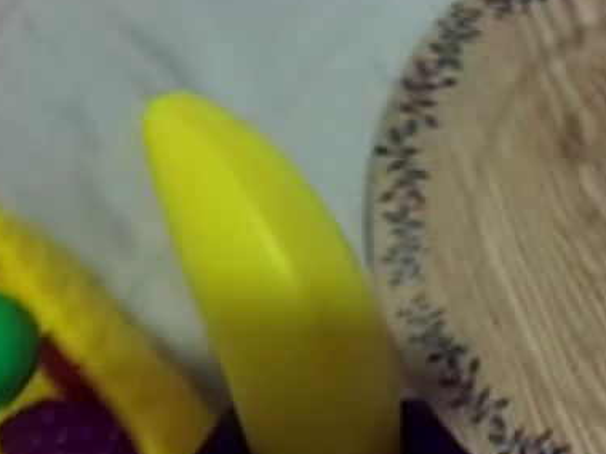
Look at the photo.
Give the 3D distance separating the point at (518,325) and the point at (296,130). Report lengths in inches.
6.4
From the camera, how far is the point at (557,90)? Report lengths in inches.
11.9
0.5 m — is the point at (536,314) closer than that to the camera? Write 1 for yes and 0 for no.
1
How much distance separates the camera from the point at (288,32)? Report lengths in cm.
35.5
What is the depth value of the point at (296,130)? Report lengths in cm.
34.9
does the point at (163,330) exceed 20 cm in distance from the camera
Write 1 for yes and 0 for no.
1
